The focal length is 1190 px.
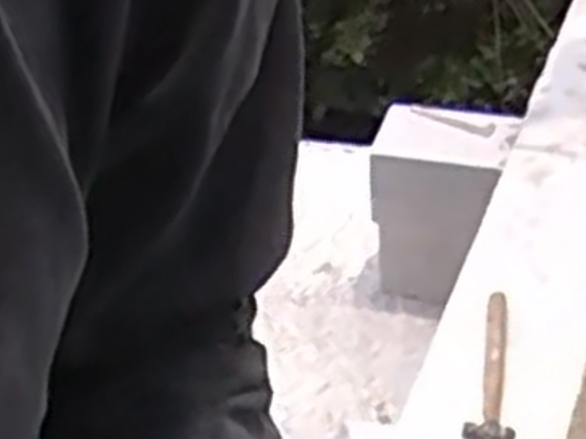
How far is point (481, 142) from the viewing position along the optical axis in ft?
7.878

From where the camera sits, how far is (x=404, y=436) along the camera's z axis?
1.817 meters

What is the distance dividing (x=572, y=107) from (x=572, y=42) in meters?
0.201

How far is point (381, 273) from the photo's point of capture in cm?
271.4

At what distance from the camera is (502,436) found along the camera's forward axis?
5.843 ft

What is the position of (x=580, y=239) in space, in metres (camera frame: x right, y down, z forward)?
(0.485, 0.036, 2.078)

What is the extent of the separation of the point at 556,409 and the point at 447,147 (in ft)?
2.378

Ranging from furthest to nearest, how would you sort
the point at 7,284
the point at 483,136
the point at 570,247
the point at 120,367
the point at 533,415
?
the point at 483,136 > the point at 570,247 > the point at 533,415 > the point at 120,367 > the point at 7,284

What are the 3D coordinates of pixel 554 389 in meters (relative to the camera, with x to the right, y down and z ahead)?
(0.400, 0.263, 1.860)

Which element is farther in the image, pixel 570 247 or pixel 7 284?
pixel 570 247

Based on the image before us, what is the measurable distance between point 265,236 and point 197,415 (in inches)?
2.61

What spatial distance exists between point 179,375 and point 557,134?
6.720ft

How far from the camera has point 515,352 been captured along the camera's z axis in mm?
1908

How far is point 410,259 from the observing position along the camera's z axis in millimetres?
2507

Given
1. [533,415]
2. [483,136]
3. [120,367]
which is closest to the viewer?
[120,367]

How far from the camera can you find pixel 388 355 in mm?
2593

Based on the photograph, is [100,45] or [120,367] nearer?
[100,45]

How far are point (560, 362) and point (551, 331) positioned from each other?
0.060m

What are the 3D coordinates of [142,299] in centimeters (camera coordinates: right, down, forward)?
(-5.1, 2.7, 40.0)

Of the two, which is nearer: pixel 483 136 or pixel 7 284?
pixel 7 284

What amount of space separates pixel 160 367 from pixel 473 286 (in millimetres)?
1707

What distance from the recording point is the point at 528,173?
2.273 meters

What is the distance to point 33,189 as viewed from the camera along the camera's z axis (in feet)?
0.860
